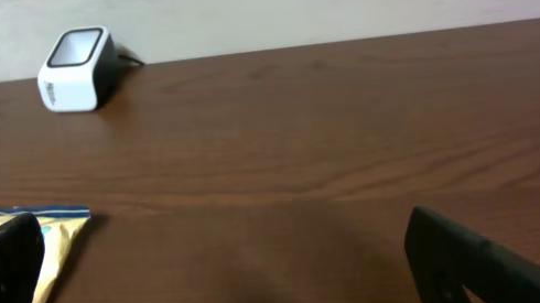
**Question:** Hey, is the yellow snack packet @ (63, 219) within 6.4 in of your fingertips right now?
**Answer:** No

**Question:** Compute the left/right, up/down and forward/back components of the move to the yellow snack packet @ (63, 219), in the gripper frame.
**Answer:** 5.2 in to the left, 5.3 in down, 6.5 in forward

